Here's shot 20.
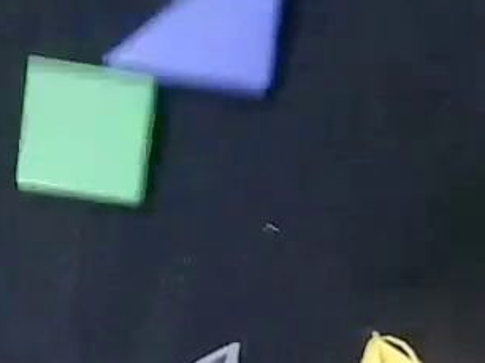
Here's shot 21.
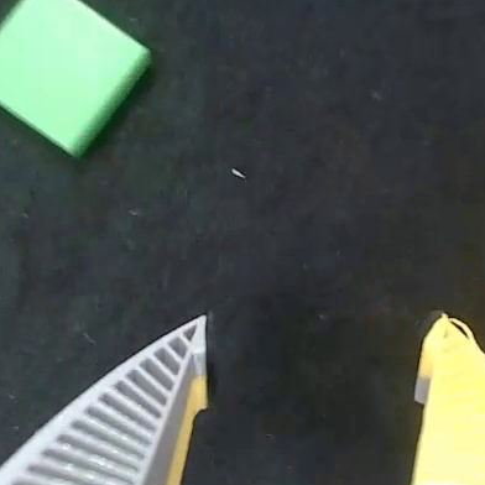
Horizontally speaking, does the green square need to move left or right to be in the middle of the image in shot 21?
right
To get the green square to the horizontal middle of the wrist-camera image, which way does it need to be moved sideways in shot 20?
right
